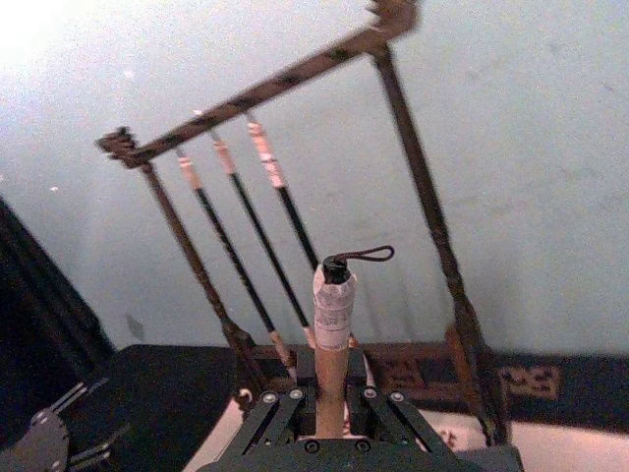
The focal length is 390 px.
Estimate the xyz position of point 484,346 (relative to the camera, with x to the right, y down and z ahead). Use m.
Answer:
(0.134, 0.086, 0.300)

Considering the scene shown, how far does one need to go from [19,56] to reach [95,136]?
164mm

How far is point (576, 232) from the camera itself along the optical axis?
0.332 m

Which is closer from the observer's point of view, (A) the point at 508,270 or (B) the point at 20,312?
(A) the point at 508,270

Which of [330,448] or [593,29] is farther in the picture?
[593,29]

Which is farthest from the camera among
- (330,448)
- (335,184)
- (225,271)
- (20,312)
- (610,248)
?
(20,312)

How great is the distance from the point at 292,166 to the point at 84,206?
18.64 inches

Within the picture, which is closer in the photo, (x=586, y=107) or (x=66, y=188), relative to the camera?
(x=586, y=107)

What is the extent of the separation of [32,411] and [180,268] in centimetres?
57.9

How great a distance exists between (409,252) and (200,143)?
29.1 cm

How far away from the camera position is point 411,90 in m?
0.340

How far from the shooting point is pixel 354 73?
1.170 feet

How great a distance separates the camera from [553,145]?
1.013 ft

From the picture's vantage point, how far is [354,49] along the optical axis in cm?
23.7

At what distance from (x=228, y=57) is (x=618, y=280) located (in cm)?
43.2

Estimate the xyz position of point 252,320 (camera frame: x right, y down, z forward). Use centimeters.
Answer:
(-9.6, 13.4, 61.9)

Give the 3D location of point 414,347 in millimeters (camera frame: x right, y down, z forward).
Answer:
(85, 93, 324)

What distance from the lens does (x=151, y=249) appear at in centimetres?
66.5

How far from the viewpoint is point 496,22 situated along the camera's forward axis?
0.941 feet

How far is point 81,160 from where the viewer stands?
0.638m

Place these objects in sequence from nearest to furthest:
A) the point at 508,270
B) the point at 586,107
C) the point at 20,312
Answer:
the point at 586,107 → the point at 508,270 → the point at 20,312

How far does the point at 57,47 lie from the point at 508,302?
659 mm

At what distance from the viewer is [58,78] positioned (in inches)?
22.15
